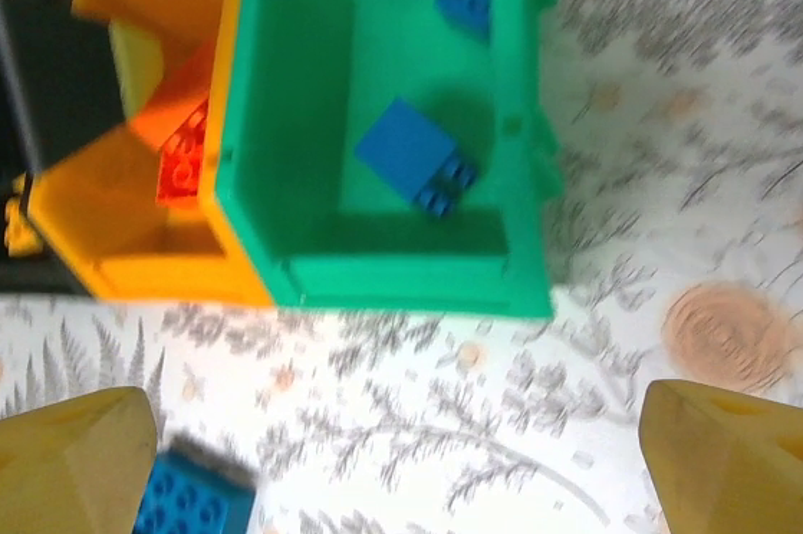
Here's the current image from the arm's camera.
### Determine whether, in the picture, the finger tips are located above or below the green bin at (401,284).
Below.

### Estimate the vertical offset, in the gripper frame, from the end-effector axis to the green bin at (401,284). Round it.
Down: 5 centimeters.

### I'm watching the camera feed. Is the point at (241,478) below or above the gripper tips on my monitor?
Below.

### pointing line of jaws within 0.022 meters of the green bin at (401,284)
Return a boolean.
False

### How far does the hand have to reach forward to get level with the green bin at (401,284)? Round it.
About 11 centimeters.

